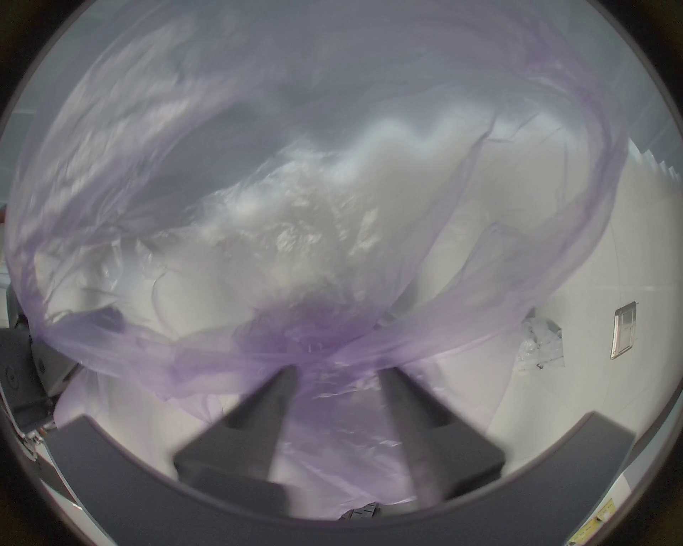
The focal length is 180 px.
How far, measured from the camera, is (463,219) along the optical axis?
0.713ft

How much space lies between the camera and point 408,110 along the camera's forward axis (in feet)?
0.619

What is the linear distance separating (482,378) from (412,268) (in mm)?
217

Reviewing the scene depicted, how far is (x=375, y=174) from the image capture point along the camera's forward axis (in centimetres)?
23.2

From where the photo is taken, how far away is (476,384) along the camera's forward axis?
0.205 m

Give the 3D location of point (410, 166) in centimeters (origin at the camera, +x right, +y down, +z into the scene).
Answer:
(10.0, -15.4, 22.9)

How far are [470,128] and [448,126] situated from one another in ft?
0.146

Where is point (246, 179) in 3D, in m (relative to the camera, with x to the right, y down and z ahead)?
(-0.218, -0.220, 0.369)

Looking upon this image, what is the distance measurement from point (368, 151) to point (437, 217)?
0.173 meters

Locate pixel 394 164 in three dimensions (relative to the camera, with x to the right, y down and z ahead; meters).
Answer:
(0.077, -0.156, 0.231)

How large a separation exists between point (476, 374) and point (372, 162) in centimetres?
33.5

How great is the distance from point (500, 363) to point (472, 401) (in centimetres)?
7.1

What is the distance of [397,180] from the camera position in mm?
231

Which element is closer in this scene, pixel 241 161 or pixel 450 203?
pixel 241 161

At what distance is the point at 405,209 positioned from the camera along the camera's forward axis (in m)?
0.226

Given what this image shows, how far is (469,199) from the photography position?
8.63 inches

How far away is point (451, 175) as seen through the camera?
0.218m

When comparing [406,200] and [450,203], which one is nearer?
[406,200]

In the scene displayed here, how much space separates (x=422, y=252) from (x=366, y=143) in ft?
0.678

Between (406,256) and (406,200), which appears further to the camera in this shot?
(406,256)

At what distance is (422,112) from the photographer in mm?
183
